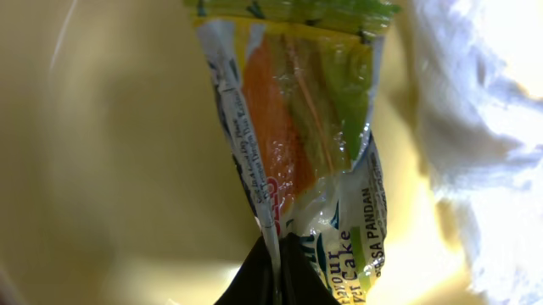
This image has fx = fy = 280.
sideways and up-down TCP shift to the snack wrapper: 0.006 m right and 0.064 m up
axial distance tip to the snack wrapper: 0.014 m
